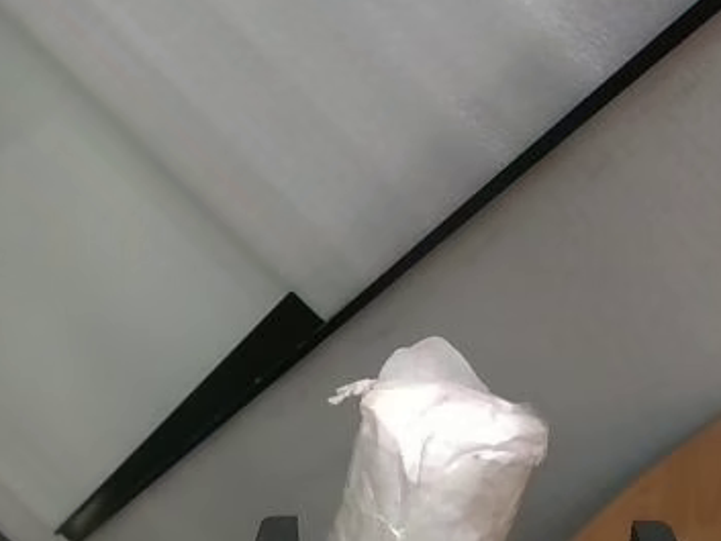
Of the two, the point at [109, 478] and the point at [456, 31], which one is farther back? point at [109, 478]
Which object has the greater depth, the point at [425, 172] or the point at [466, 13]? point at [425, 172]
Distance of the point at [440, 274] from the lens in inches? 26.9
